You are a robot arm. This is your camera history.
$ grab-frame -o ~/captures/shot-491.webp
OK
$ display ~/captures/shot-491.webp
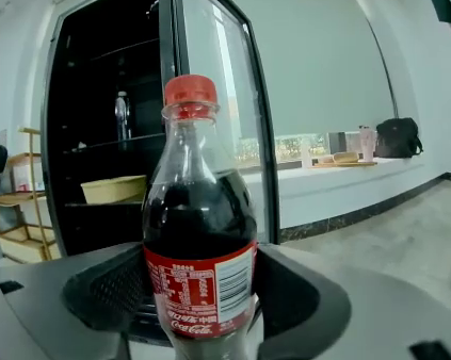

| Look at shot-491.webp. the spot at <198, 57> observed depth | 0.235 m |
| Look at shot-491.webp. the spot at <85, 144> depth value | 0.367 m |
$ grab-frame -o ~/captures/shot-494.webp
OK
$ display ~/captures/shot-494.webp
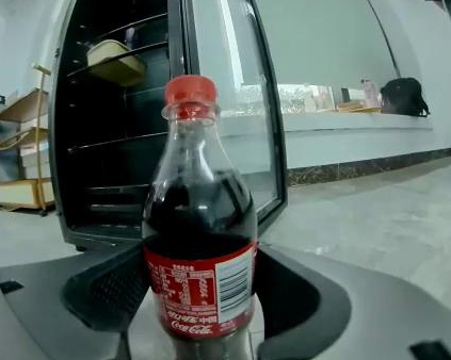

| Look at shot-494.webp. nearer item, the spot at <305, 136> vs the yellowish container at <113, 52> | the yellowish container at <113, 52> |
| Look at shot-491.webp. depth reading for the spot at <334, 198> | 0.910 m |
